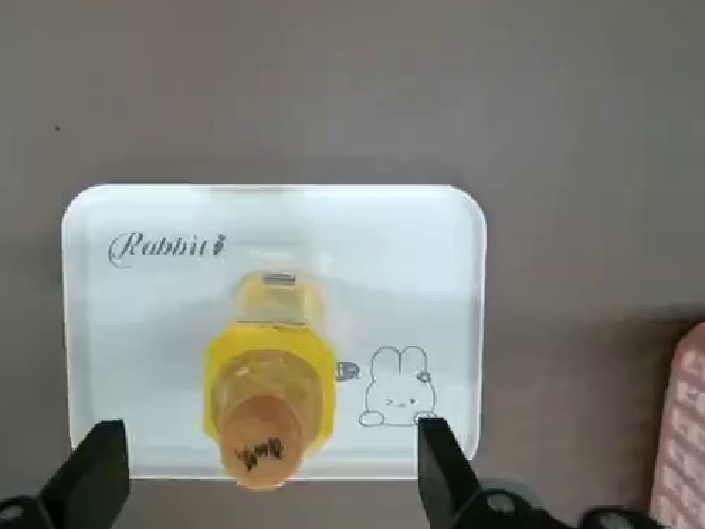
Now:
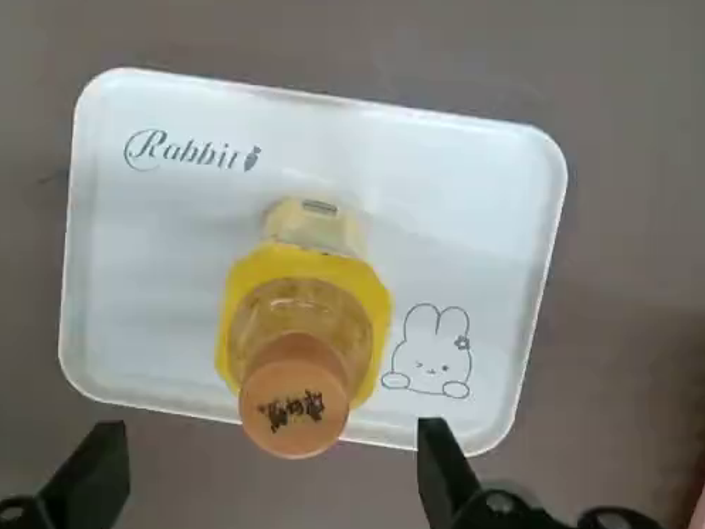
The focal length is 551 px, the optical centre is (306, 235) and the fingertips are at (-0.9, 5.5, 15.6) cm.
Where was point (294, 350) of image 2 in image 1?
[258, 408]
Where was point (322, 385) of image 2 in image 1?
[281, 432]
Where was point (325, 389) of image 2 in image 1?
[283, 435]
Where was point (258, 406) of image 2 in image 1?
[235, 451]
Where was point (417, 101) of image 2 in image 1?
[351, 179]
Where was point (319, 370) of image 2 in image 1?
[278, 422]
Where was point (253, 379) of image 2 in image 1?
[230, 431]
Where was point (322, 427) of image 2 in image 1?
[283, 463]
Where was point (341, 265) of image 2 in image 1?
[290, 336]
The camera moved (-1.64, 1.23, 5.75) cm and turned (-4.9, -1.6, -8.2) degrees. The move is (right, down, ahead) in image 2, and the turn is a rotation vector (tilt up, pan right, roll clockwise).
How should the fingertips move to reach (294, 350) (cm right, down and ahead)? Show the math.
Same point in image 1: (258, 408)
Lens distortion: small
With the camera's turn undone = (258, 408) rotated by (4.9, 1.6, 8.2) degrees = (254, 350)
Disparity in x = 254 - 294 = -40 px
Pixels from centre = 254 - 306 = -52 px
Depth = (focal length * move right - pixels from centre * move ahead) / disparity = (551 * (-1.64) - (-52) * 5.75) / (-40) = (-903.64 - (-299)) / (-40) = -604.64 / (-40) = 15.1 cm
Right of the camera = (x - centre x) * depth / focal length = (294 - 306) * 15.1 / 551 = -0.3 cm
Down from the camera = (y - centre y) * depth / focal length = (350 - 235) * 15.1 / 551 = 3.2 cm
Offset = (right, down, depth) - fingertips = (-0.3, 3.2, 15.1) - (-0.9, 5.5, 15.6) = (0.6, -2.3, -0.5) cm
Between the fingers? no
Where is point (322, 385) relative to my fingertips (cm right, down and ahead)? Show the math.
Same point in image 1: (281, 432)
Lens distortion: small
With the camera's turn undone = (281, 432) rotated by (4.9, 1.6, 8.2) degrees = (273, 376)
Disparity in x = 273 - 322 = -49 px
Pixels from centre = 273 - 306 = -33 px
Depth = (focal length * move right - pixels from centre * move ahead) / disparity = (551 * (-1.64) - (-33) * 5.75) / (-49) = (-903.64 - (-189.75)) / (-49) = -713.89 / (-49) = 14.6 cm
Right of the camera = (x - centre x) * depth / focal length = (322 - 306) * 14.6 / 551 = 0.4 cm
Down from the camera = (y - centre y) * depth / focal length = (385 - 235) * 14.6 / 551 = 4.0 cm
Offset = (right, down, depth) - fingertips = (0.4, 4.0, 14.6) - (-0.9, 5.5, 15.6) = (1.3, -1.5, -1.0) cm
Between the fingers? maybe
